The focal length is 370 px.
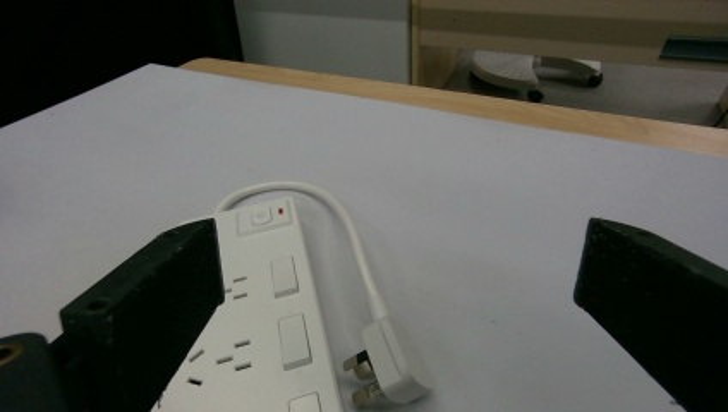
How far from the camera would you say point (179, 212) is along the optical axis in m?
0.315

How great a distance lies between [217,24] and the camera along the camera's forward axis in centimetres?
128.4

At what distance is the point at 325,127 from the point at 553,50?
1.130 m

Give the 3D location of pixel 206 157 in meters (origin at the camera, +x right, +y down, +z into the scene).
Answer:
(-0.159, -0.049, 0.379)

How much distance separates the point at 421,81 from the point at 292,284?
1393mm

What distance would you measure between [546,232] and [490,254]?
0.158 feet

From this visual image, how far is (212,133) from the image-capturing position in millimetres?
417

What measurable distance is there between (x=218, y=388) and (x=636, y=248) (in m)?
0.176

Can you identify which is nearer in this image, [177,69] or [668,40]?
[177,69]

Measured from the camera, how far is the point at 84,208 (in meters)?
0.329

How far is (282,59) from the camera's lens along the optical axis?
151.8 cm

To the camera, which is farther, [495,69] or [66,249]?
[495,69]

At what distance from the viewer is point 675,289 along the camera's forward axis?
6.7 centimetres

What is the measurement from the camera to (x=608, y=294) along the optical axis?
82 mm

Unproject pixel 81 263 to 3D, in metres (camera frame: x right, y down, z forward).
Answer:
(-0.211, 0.043, 0.278)

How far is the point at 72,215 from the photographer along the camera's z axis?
0.323m

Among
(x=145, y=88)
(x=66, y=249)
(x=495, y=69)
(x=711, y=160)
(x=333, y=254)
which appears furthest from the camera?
(x=495, y=69)

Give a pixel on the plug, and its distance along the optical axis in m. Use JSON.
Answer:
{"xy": [388, 364], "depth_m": 0.167}
